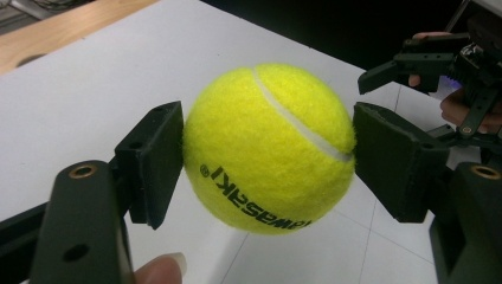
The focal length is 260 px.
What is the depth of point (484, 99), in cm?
20.8
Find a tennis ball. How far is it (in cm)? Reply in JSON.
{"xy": [269, 139], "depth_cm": 8.2}
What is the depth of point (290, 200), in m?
0.09
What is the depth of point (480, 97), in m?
0.21
